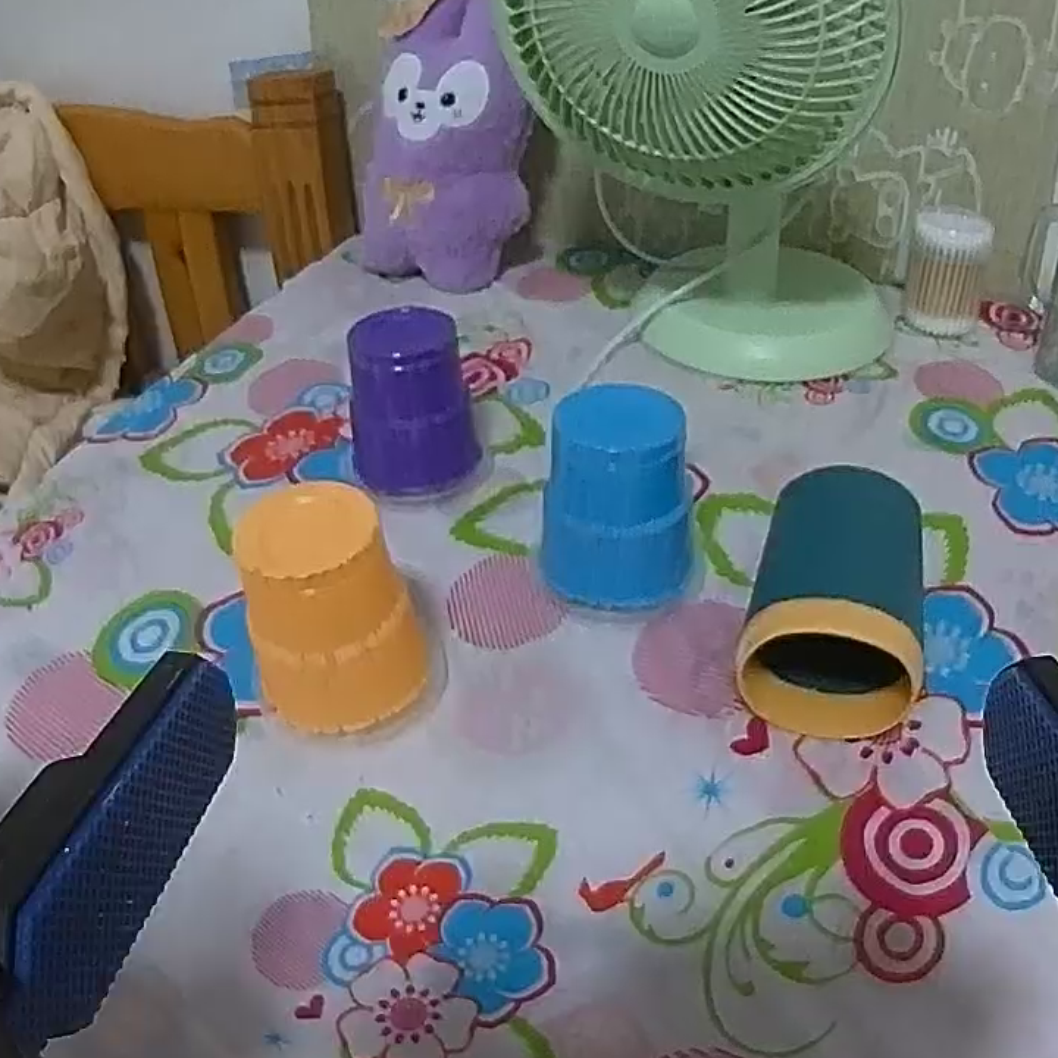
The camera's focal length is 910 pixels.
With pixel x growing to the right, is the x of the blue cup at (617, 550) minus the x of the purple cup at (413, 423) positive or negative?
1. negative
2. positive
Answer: 2.
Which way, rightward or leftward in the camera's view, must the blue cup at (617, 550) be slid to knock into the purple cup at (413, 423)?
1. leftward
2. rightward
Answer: 1.
